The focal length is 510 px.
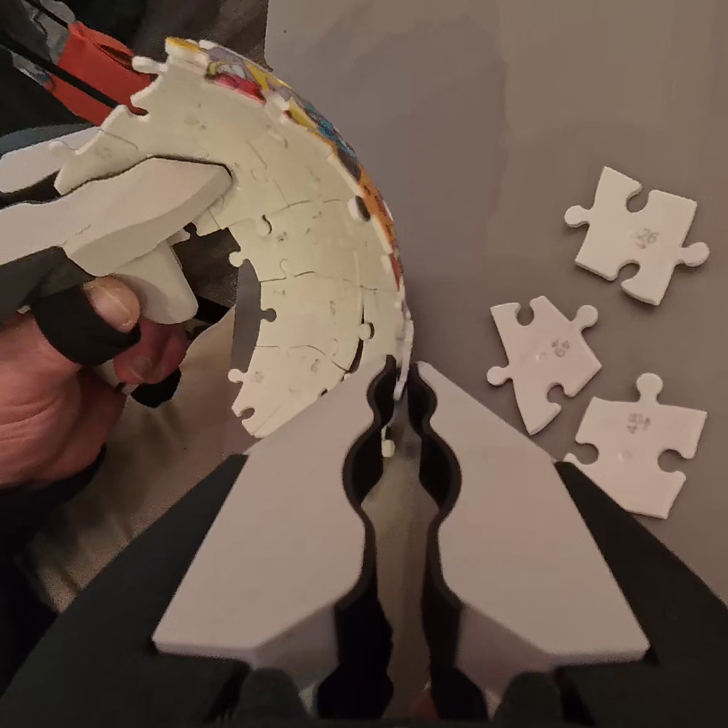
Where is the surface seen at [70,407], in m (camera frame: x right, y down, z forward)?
(-0.127, 0.021, 0.234)

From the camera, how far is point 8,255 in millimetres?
175

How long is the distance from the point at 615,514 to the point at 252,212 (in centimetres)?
15.9

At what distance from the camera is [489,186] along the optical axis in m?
0.17

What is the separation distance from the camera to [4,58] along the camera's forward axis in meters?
1.20

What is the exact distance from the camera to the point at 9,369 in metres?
0.20

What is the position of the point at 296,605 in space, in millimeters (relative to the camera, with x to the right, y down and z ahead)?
(-9, 33, 66)

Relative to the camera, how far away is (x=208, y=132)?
168 millimetres

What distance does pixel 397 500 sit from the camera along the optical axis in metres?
0.16

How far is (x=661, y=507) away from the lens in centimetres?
11.1

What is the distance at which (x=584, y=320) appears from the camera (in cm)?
13.5

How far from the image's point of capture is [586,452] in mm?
127

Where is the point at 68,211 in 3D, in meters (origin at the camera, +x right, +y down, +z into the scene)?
(-0.093, -0.047, 0.177)

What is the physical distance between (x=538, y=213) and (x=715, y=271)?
0.176ft
